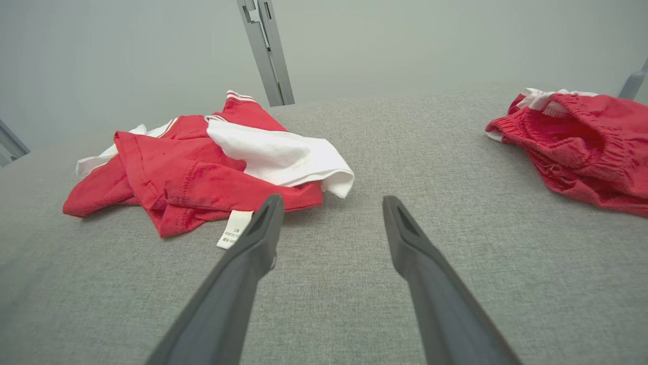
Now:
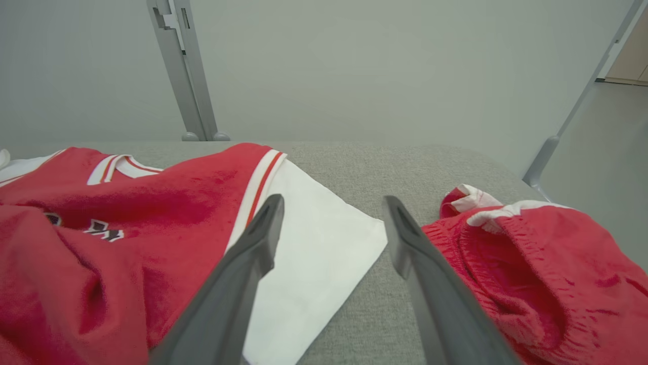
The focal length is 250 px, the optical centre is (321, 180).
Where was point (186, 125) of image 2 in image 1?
[270, 102]
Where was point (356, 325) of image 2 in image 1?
[447, 178]
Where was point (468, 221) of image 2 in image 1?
[529, 106]
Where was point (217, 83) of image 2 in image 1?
[294, 63]
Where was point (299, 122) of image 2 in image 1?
[365, 88]
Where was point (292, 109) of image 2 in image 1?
[358, 77]
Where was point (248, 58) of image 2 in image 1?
[319, 36]
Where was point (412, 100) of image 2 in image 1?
[475, 52]
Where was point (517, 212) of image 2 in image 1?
[571, 93]
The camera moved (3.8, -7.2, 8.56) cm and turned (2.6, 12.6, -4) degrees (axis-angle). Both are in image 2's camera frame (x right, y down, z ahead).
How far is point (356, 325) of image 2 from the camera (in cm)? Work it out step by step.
In image 1: (447, 178)
Lens distortion: small
With the camera's turn undone = (447, 178) rotated by (-2.6, -12.6, 4) degrees = (384, 195)
Parallax in y = 195 - 325 = -130 px
Pixels from centre = 195 - 180 = 15 px
Depth = (focal length · move down - pixels from centre · move ahead) / parallax = (250 · (-7.2) - 15 · 8.56) / (-130) = (-1800 - 128.4) / (-130) = -1928.4 / (-130) = 14.8 cm
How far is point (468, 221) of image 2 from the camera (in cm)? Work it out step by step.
In image 1: (529, 106)
Lens distortion: too large to triangulate
Depth ≈ 16.8 cm
